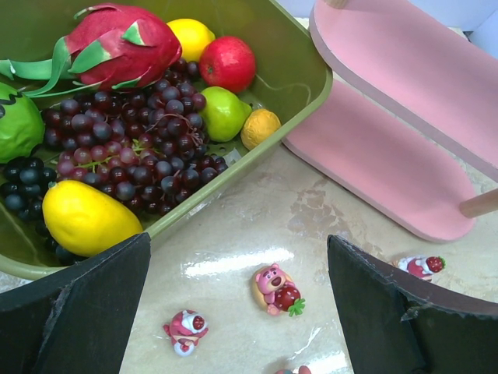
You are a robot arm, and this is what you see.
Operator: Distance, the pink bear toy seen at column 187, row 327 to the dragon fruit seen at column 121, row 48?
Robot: 30.0 cm
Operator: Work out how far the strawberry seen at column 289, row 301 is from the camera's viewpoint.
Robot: 35.1 cm
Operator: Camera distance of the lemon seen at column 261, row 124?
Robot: 40.5 cm
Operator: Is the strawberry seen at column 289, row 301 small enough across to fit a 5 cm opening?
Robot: yes
